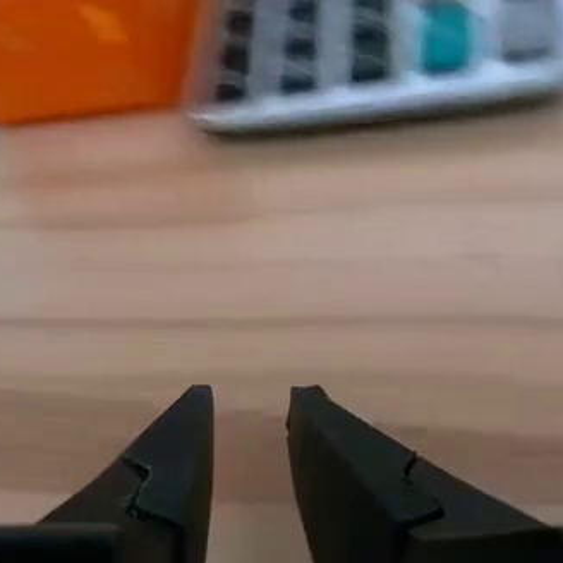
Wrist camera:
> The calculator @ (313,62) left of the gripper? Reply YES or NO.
NO
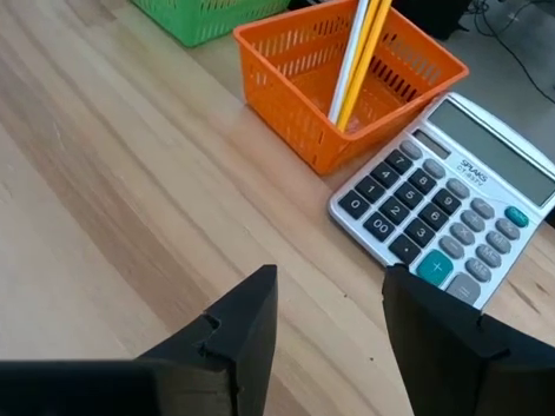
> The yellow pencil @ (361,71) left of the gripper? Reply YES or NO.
NO
